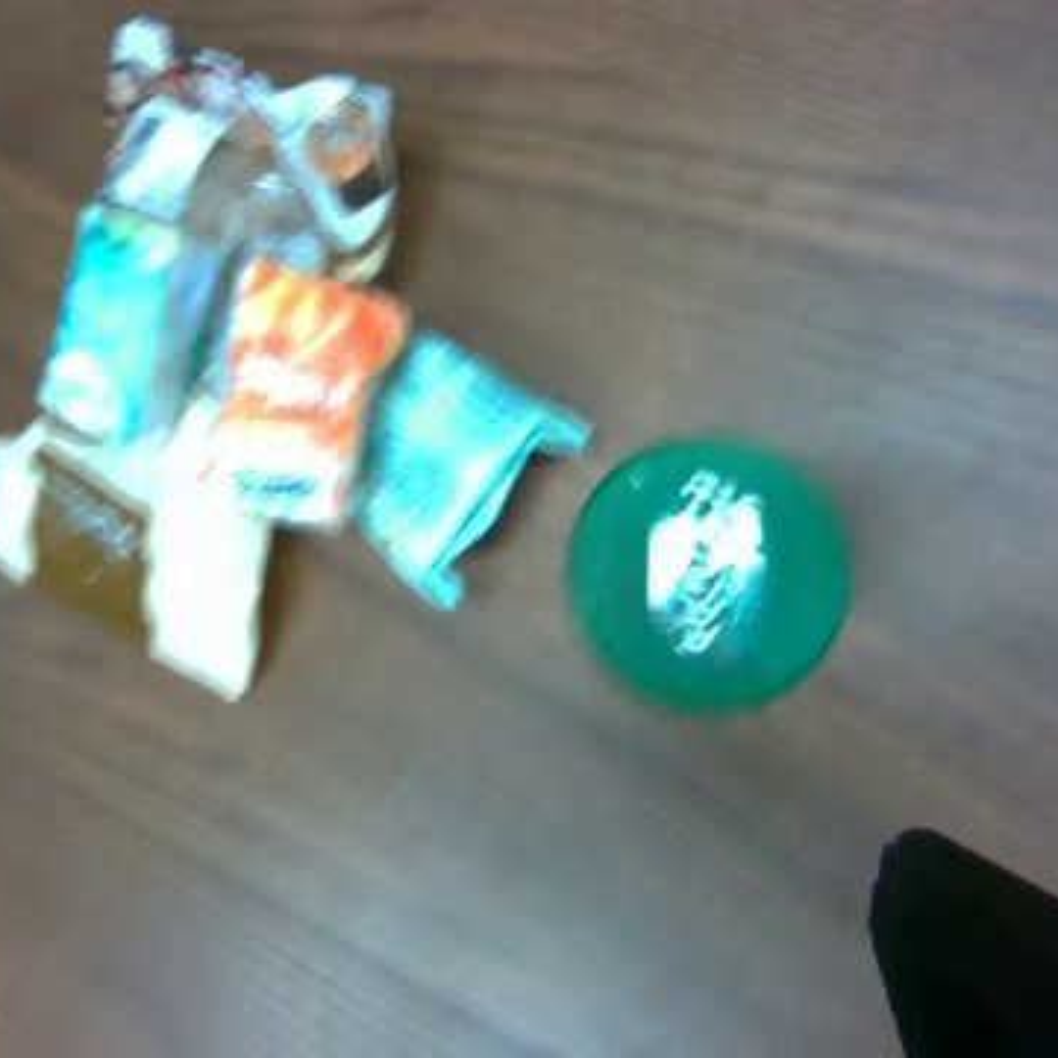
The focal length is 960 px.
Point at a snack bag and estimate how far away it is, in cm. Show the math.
Pixel: (318, 333)
Endpoints: (258, 516), (330, 282)
Size in pixels = sqrt((330 - 258)**2 + (516 - 282)**2) = 245 px
Physical size ~ 7.4 cm
Distance = focal length * physical size / size in pixels = 960 * 7.4 / 245 = 29.0 cm
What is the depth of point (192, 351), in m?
0.324
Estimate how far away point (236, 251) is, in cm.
32.0
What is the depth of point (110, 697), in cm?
38.7
